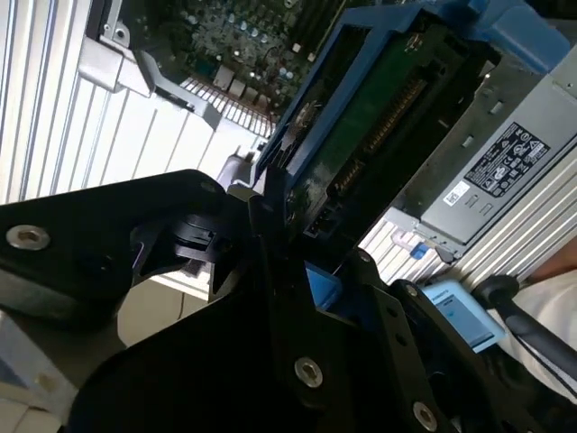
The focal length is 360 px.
Seen from the camera, the disk at (379,117) lies at a depth of eleven centimetres.
The segment joining the spot at pixel (461,171) and the disk at (379,117) has a length of twenty-eight centimetres.
When the spot at pixel (461,171) and the spot at pixel (453,39) are compared by camera distance, the farther is the spot at pixel (461,171).
The spot at pixel (85,262) has a depth from the camera of seven centimetres.
The spot at pixel (478,211) appears at a camera distance of thirty-seven centimetres.
